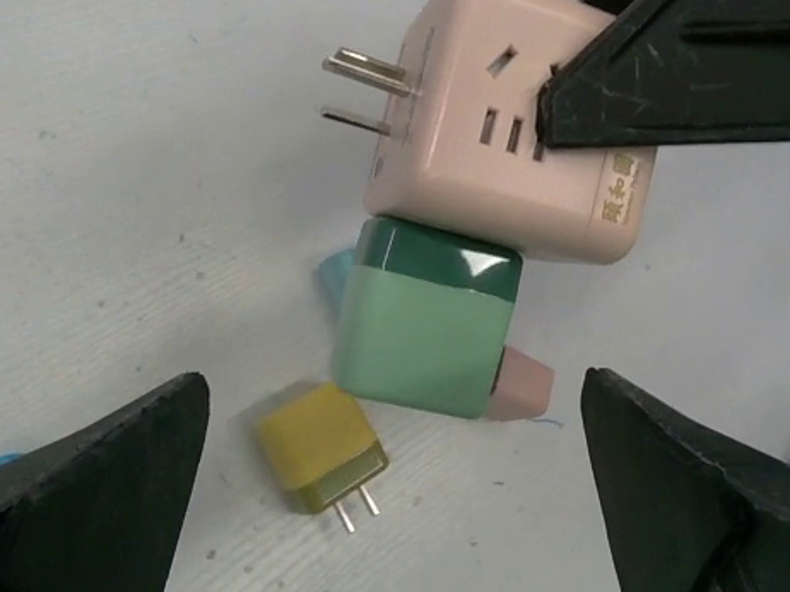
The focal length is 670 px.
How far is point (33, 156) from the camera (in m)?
0.276
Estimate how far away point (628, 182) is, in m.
0.151
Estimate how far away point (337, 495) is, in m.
0.270
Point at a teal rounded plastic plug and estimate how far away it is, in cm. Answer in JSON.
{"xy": [428, 303], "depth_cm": 16.1}
